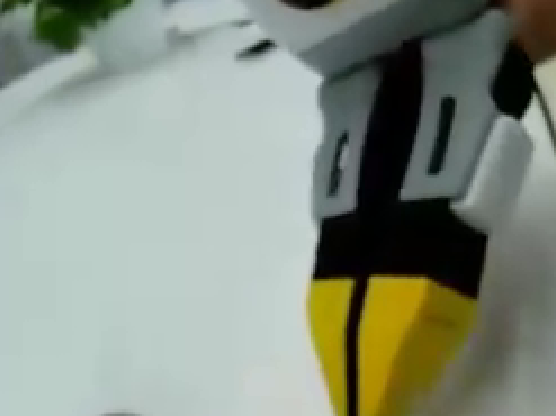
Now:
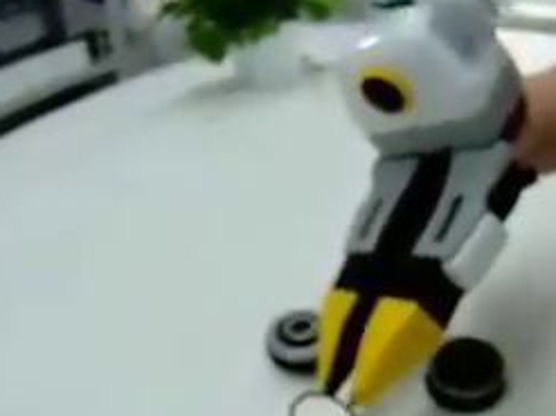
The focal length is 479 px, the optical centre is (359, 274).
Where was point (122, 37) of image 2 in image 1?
[1, 46]
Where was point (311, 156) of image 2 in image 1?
[163, 140]
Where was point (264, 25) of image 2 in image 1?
out of view
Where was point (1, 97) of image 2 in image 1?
out of view
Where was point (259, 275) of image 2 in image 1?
[74, 338]
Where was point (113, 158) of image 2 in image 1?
out of view
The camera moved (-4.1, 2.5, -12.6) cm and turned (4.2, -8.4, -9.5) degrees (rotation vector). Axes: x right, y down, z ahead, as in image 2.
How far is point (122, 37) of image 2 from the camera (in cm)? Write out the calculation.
Same point in image 1: (1, 46)
Lens distortion: too large to triangulate
Estimated depth ≈ 209.0 cm
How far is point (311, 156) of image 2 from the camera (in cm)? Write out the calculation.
Same point in image 1: (163, 140)
Lens distortion: too large to triangulate
Estimated depth ≈ 54.5 cm
